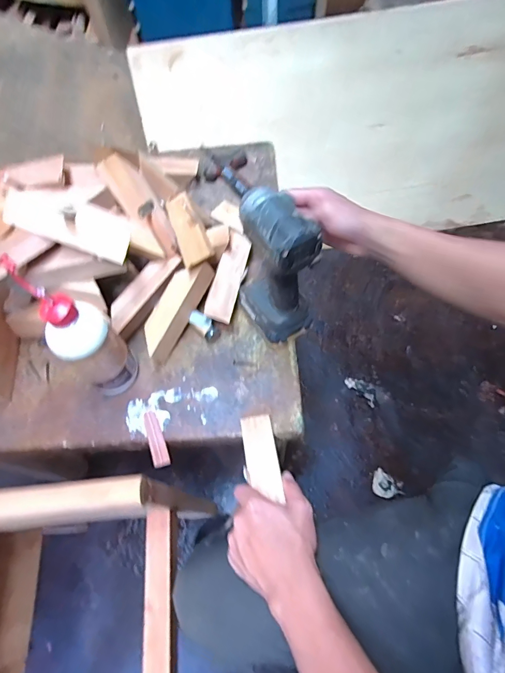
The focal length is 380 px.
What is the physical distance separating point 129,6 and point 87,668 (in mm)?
1766

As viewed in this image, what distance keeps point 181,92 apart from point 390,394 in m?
1.098

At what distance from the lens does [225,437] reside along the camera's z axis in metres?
0.529

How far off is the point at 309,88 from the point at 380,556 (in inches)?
49.96

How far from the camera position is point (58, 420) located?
0.551m

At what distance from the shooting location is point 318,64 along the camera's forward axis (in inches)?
44.16

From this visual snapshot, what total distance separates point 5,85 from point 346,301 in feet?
4.019

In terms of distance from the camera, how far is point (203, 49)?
1.058 m

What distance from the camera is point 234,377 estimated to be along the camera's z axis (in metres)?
0.569

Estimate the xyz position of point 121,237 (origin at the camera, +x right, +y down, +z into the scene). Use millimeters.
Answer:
(-186, -140, 543)

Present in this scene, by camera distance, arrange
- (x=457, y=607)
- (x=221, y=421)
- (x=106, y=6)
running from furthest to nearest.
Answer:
1. (x=106, y=6)
2. (x=221, y=421)
3. (x=457, y=607)

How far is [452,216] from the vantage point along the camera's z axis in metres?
1.312

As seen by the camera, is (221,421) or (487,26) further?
(487,26)

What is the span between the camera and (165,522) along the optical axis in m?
0.557

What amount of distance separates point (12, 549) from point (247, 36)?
1297 mm

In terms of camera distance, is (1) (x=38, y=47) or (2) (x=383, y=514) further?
(1) (x=38, y=47)

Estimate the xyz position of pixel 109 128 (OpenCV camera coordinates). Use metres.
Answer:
(-0.454, -0.661, 1.215)

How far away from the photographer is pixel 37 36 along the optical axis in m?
1.107

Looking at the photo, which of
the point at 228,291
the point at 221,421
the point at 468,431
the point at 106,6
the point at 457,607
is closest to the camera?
the point at 457,607

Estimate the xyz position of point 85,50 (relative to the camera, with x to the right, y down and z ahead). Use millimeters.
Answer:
(-484, -829, 1110)

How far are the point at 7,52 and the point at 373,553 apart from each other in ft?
4.887

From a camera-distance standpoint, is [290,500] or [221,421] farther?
[221,421]

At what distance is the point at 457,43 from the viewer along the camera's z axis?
1.086 metres
